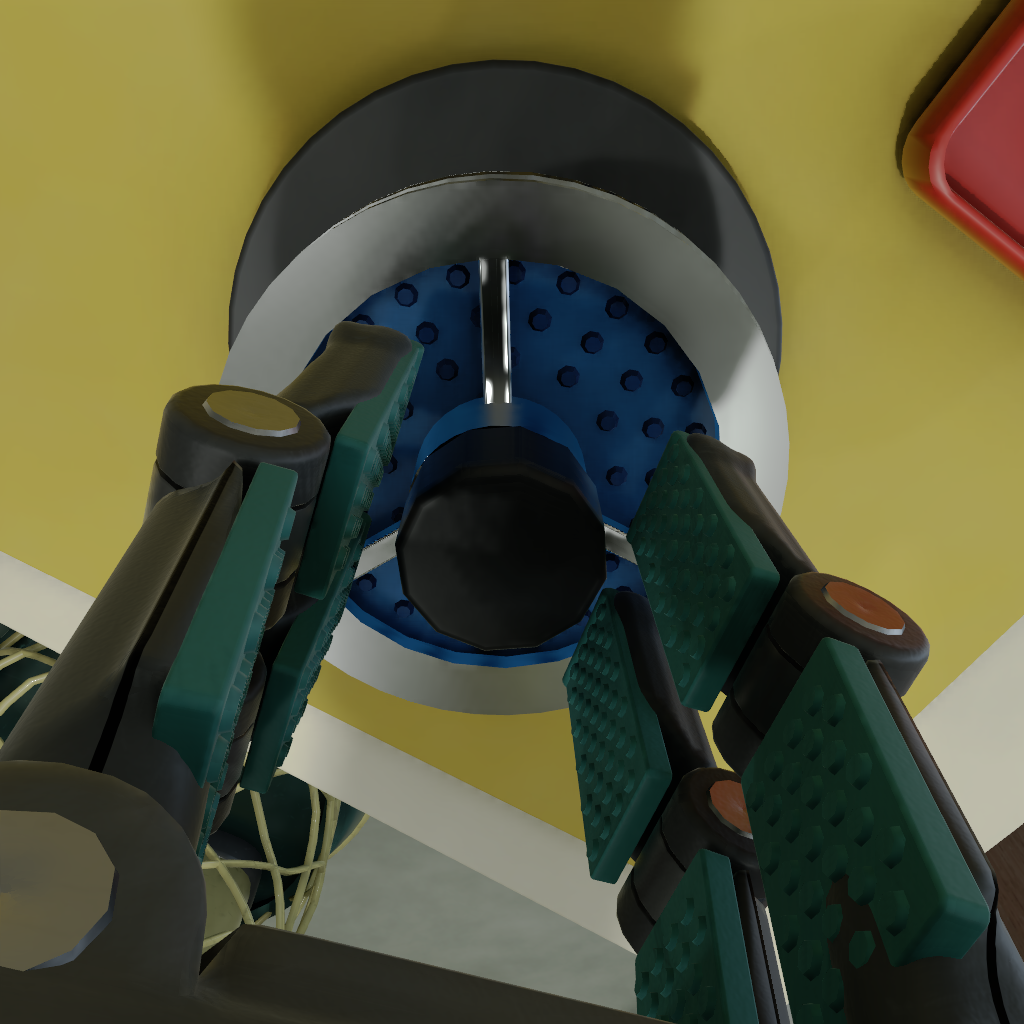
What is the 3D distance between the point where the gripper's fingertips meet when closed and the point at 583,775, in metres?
0.032

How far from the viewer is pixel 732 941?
0.290 feet

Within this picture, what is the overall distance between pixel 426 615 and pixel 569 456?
0.111 ft

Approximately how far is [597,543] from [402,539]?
2.9 cm

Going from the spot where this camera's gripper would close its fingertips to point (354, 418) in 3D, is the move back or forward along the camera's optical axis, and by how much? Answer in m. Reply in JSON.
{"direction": "back", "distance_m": 0.033}

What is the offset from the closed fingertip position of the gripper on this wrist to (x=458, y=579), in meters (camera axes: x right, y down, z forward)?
(-0.006, 0.001, 0.005)

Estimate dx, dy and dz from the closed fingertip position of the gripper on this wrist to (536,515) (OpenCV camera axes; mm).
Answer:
(6, -9, 1)

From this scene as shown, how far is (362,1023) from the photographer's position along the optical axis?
38mm

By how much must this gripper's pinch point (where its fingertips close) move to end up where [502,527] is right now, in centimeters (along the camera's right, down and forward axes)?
(0.1, -0.7, 0.2)

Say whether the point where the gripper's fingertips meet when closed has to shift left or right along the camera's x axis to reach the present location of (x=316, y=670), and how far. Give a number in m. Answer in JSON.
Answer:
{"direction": "left", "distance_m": 0.025}

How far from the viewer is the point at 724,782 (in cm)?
10.9

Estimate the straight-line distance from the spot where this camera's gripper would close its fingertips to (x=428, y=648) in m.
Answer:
0.057

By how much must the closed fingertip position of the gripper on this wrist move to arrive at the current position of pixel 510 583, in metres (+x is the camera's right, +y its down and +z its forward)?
(0.002, 0.002, 0.006)

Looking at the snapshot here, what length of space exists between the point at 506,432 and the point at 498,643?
0.110 feet

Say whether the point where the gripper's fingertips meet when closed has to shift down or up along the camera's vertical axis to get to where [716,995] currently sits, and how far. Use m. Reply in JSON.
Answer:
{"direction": "down", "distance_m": 0.036}

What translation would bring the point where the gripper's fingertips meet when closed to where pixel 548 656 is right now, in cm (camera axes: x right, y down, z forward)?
(1.0, 2.0, 5.2)

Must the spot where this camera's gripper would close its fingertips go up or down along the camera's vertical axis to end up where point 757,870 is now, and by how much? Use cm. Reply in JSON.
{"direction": "down", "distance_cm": 3.1}

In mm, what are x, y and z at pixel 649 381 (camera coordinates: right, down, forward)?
(25, -24, 160)

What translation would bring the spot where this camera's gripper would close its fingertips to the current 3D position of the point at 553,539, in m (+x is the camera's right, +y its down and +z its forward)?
(0.008, -0.005, 0.002)

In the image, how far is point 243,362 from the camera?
15.2 centimetres
